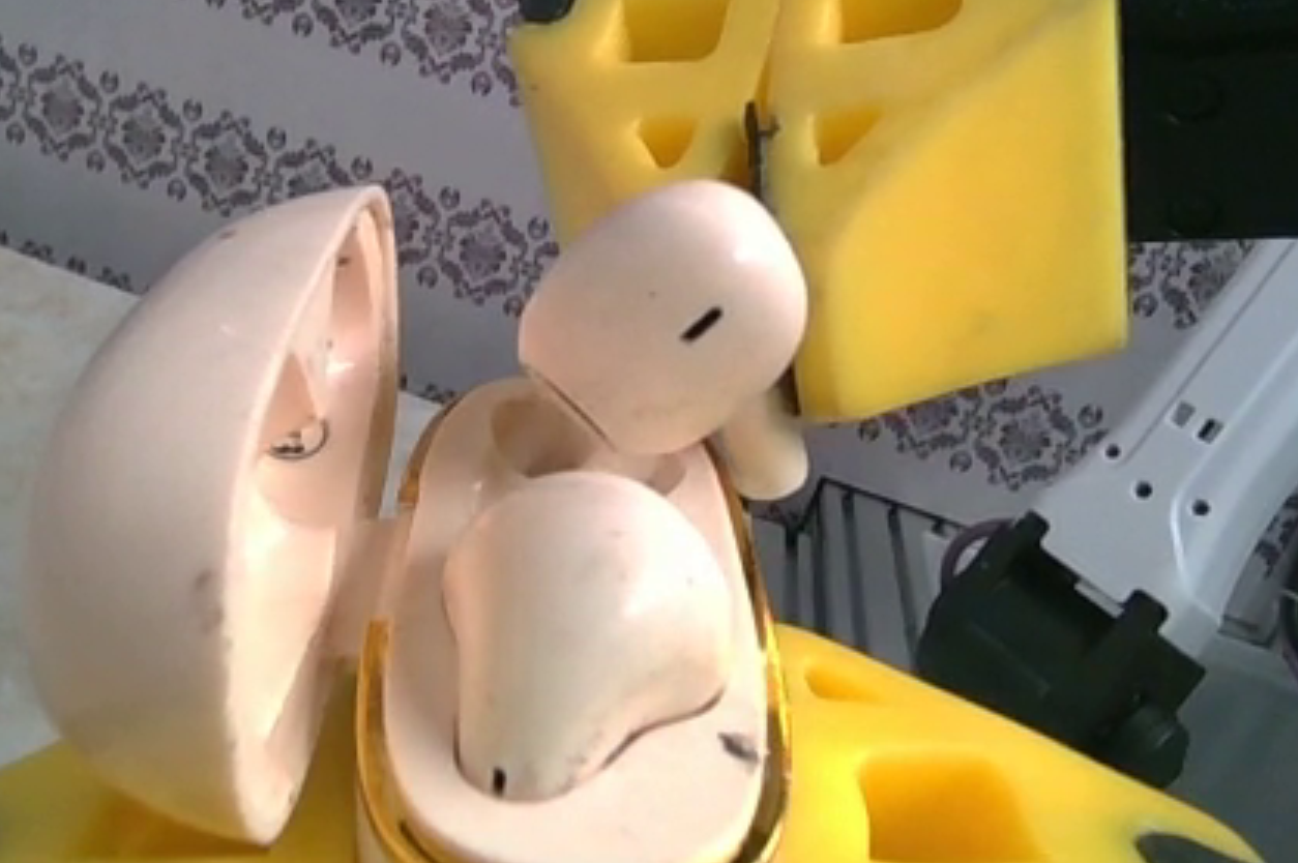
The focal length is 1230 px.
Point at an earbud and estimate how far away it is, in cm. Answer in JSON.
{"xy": [585, 591], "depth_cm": 6.0}
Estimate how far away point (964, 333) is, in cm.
9.4
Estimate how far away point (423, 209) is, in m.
0.780
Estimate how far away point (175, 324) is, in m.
0.068
